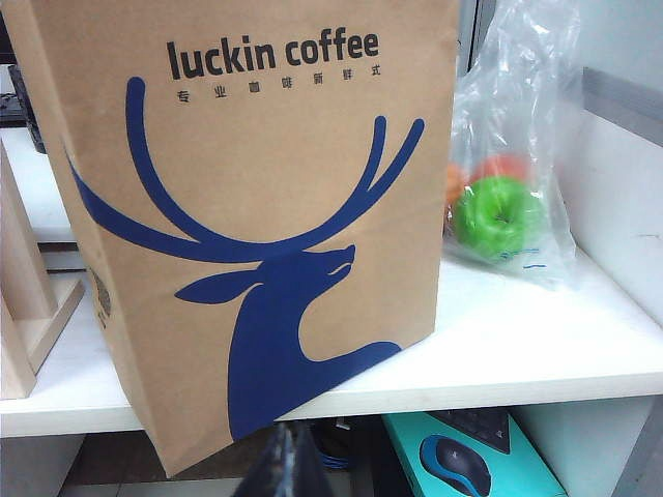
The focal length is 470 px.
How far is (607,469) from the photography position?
46.3 cm

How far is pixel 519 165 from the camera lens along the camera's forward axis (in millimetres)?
433

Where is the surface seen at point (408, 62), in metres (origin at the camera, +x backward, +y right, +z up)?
(-0.255, 0.038, 0.100)

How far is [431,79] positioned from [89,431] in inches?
12.51

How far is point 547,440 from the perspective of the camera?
57.9 cm

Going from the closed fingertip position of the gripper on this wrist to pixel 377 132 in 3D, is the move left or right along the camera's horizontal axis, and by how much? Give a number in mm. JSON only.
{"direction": "right", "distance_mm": 31}

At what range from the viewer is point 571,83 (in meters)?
0.442

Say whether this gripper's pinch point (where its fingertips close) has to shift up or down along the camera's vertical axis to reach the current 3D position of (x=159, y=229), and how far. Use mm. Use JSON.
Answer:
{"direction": "up", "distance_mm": 45}

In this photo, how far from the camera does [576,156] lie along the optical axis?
50.4cm

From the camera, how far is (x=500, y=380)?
337 mm

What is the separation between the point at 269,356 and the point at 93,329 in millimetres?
185

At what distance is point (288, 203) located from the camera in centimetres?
24.8

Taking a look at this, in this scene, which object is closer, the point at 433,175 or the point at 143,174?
the point at 143,174

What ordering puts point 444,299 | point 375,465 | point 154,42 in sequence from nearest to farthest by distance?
point 154,42, point 444,299, point 375,465

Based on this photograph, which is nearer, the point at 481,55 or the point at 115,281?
the point at 115,281

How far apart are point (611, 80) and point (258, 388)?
1.402ft

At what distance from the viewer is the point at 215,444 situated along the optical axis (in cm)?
28.1

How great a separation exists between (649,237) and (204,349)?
0.371m

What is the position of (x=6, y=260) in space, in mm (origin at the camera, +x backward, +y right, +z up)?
(-320, -224, -9)

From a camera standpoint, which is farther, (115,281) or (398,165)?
(398,165)

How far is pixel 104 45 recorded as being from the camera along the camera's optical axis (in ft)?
0.582

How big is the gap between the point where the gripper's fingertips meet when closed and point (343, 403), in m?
0.247

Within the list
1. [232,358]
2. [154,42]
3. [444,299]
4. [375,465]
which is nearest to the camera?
[154,42]

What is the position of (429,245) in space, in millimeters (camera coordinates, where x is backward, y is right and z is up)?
(-327, 64, 1)

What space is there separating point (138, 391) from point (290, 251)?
110 millimetres

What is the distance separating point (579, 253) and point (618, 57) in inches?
7.48

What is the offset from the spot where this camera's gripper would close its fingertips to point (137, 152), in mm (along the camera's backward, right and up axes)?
(-102, -75, 77)
